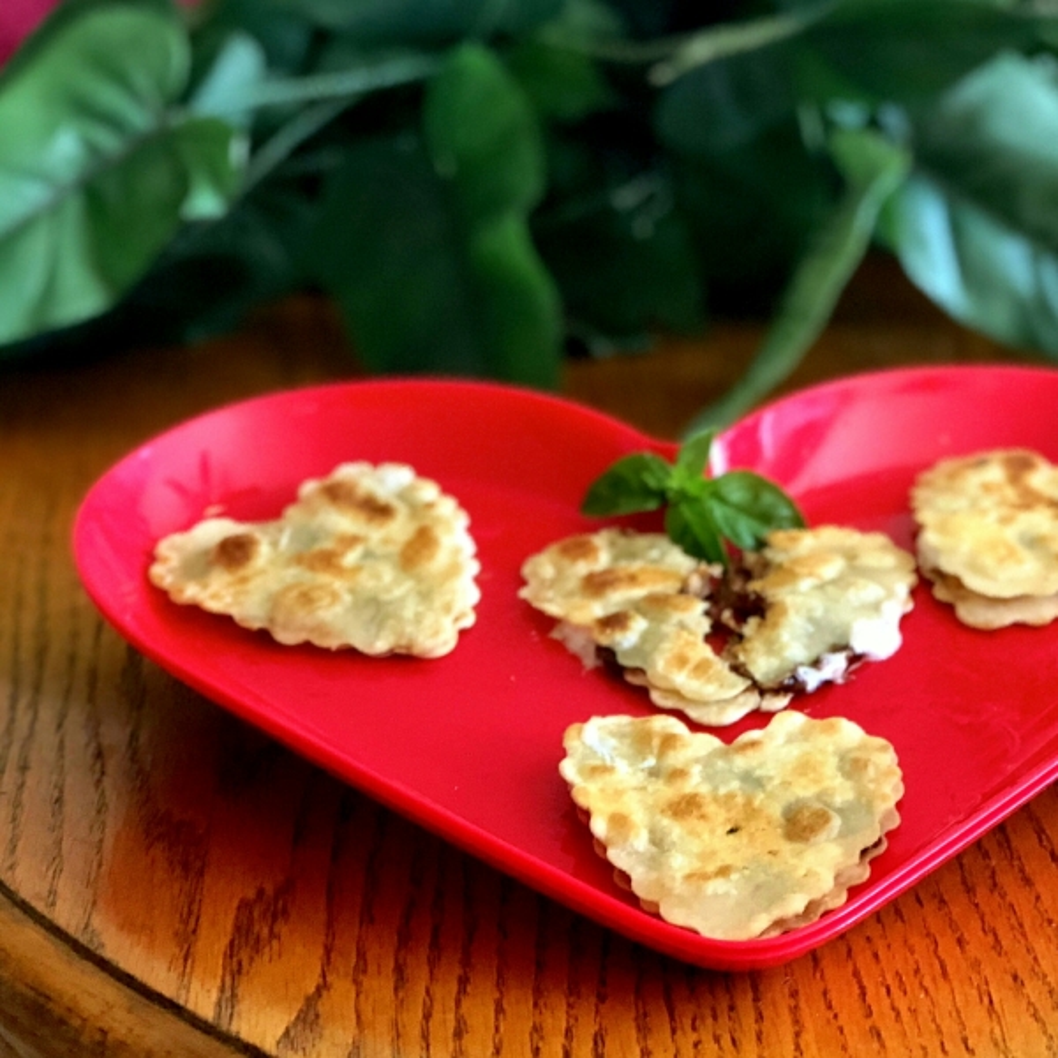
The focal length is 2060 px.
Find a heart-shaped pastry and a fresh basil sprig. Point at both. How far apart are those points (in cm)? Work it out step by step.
Heart-shaped pastry: pixel (757, 610), depth ≈ 45.7 cm
Fresh basil sprig: pixel (695, 499), depth ≈ 47.2 cm
Offset across the image ≈ 2.8 cm
Depth offset = 47.2 - 45.7 = 1.5 cm
Straight-line distance = sqrt(offset across the image^2 + depth offset^2) = sqrt(2.8^2 + 1.5^2) = 3.2 cm
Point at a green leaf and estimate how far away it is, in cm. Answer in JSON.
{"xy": [445, 237], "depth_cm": 60.1}
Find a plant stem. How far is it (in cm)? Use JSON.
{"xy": [339, 83], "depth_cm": 62.8}
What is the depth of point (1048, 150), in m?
0.574
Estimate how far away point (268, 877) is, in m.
0.412
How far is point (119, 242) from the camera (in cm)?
56.2
